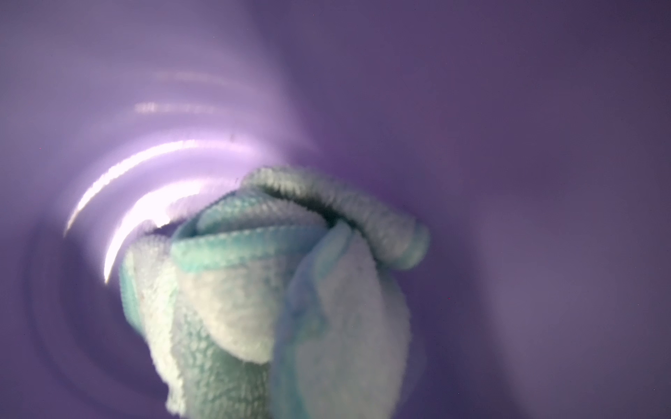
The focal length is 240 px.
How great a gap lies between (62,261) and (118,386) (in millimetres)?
72

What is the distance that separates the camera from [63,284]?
121 mm

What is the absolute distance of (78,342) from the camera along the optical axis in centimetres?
12.6

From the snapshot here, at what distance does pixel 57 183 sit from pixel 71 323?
0.069 metres

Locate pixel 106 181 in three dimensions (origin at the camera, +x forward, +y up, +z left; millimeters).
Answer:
(124, 12, 116)

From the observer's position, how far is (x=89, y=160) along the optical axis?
11.9 cm

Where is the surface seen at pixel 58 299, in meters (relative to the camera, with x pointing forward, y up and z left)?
(0.121, -0.045, 0.138)

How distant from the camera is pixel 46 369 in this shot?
4.67 inches

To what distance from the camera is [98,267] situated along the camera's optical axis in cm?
12.7

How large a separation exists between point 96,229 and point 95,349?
0.062 meters

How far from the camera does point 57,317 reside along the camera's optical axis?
0.121m

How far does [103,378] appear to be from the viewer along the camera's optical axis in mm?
130

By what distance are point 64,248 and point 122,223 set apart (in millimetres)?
26

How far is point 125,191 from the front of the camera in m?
0.128

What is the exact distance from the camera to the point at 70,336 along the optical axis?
12.4 cm

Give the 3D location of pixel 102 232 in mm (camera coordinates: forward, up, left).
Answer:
(126, -13, 120)
